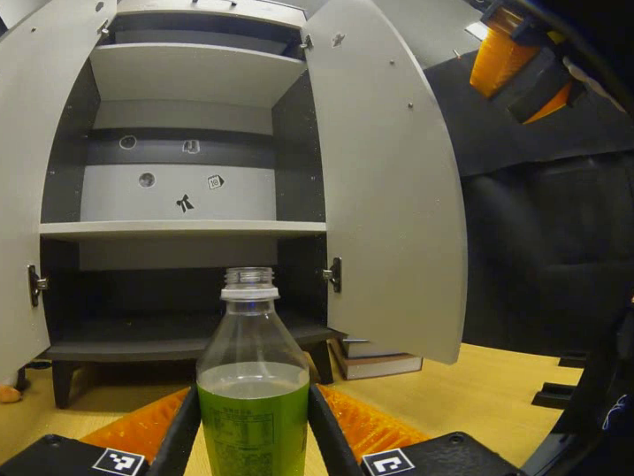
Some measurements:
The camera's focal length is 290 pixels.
| distance camera to pixel x=339, y=270 | 0.44 m |
| pixel x=425, y=198 depth (from camera) | 0.31 m |
| depth to pixel x=179, y=418 | 0.09 m |
| pixel x=161, y=447 distance from lens | 0.07 m |
| pixel x=390, y=386 depth (from camera) | 0.45 m |
